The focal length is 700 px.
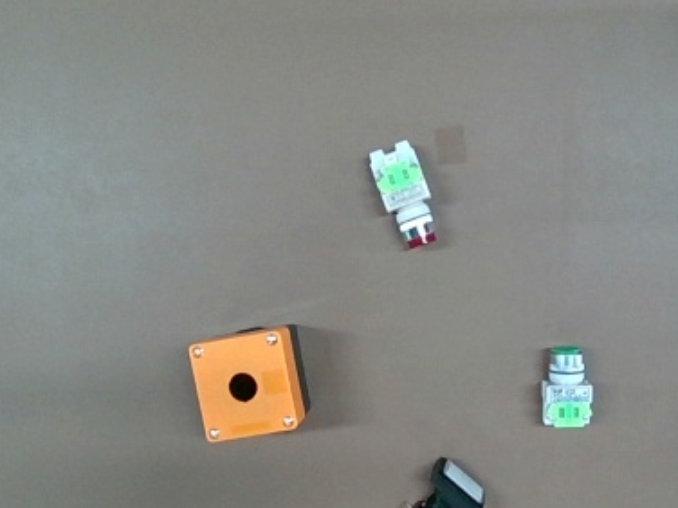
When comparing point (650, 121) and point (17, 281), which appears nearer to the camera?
point (650, 121)

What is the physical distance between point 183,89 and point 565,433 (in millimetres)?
426

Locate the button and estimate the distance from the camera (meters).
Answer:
(404, 193), 0.556 meters

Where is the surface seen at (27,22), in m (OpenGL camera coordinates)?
(-0.249, 0.185, -0.619)

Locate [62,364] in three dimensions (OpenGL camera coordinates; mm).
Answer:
(-233, -96, -618)

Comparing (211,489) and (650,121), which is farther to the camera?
(211,489)

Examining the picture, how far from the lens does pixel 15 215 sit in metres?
0.622

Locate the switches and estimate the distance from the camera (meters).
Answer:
(444, 498), 0.551 meters

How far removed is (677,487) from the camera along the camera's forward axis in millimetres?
550

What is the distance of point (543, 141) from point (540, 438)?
248 millimetres

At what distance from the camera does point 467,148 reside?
0.574 metres

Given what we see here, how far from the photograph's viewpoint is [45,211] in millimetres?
618

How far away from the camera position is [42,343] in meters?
0.619

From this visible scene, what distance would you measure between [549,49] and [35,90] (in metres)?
0.421

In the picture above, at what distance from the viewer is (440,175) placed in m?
0.576

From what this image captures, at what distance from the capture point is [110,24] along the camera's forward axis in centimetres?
61.1

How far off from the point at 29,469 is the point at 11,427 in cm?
3.9

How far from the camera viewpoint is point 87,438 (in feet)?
2.018
